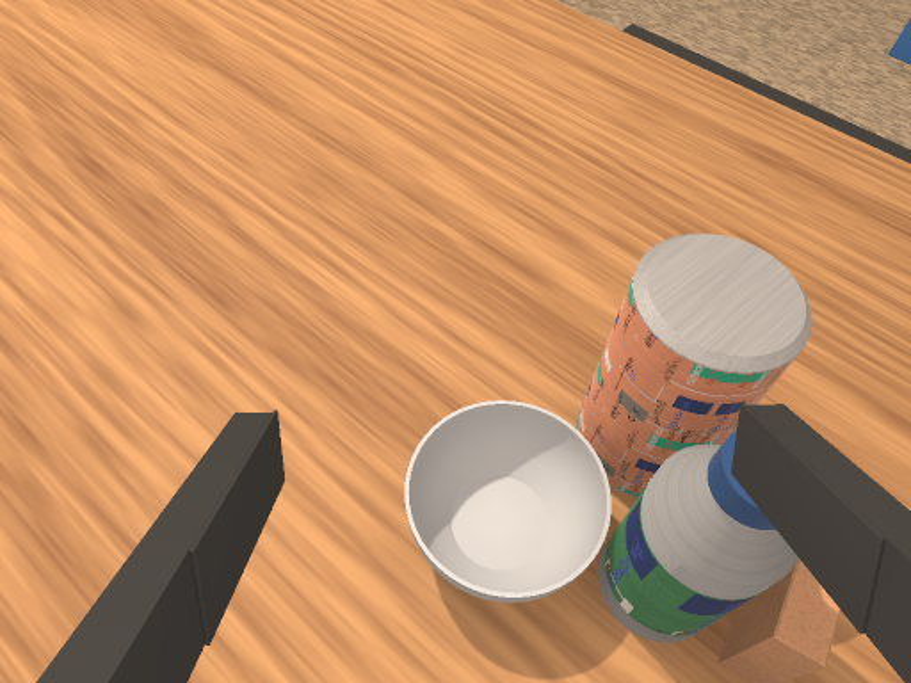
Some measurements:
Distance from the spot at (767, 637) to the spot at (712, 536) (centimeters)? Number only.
6.3
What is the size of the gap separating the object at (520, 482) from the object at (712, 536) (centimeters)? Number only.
0.5
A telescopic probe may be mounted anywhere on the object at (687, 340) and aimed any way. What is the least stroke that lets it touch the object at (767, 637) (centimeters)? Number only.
5.0
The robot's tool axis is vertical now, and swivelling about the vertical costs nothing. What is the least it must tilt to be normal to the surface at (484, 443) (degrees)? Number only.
54
